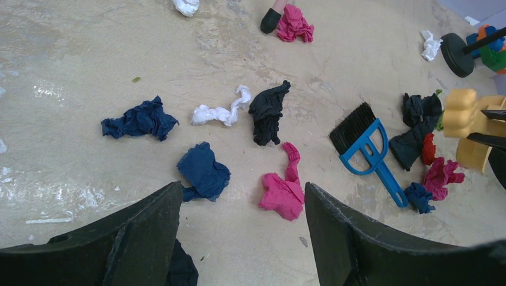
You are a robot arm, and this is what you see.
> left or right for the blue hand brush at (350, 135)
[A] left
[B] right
[B] right
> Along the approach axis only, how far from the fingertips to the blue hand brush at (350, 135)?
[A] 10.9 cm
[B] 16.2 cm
[B] 16.2 cm
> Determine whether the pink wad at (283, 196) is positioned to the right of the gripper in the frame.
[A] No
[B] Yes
[B] Yes
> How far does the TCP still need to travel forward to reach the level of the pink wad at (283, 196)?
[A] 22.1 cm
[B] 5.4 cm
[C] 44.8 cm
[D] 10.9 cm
[B] 5.4 cm
